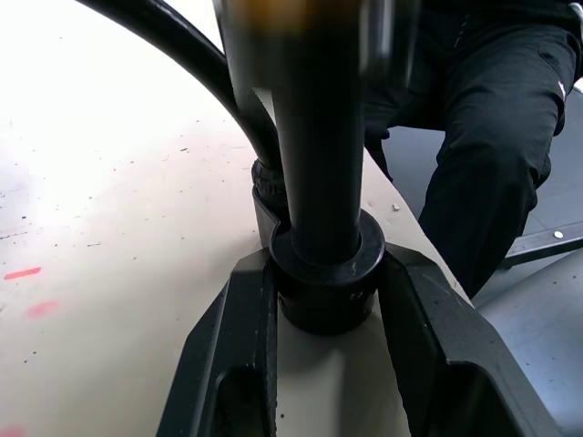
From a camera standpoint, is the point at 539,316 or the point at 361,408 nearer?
the point at 361,408

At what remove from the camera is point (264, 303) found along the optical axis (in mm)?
68

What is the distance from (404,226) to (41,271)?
113mm

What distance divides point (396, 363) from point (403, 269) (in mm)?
21

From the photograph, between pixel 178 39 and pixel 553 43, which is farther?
pixel 553 43

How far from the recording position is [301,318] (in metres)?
0.090

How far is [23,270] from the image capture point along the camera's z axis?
110 millimetres

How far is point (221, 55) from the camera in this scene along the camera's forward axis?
7.0 centimetres

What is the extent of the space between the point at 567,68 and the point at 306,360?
0.730 m

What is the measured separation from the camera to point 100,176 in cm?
13.9

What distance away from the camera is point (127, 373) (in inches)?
3.37

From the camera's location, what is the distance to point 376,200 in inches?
4.80

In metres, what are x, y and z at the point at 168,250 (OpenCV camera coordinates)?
(-0.039, 0.011, 0.111)

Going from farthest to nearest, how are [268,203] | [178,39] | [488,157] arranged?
[488,157]
[268,203]
[178,39]

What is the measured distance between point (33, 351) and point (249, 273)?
65 mm

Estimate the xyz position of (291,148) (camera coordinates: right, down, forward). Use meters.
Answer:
(0.000, -0.012, 0.063)

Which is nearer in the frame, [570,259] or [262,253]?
[262,253]

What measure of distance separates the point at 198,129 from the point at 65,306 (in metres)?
0.089

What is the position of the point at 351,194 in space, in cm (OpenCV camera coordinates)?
(1.1, -0.4, 6.9)

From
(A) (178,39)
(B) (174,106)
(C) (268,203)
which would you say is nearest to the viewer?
(A) (178,39)

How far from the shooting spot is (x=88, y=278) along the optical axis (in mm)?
106

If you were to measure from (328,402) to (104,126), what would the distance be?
0.497ft

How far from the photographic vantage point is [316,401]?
8.5 cm
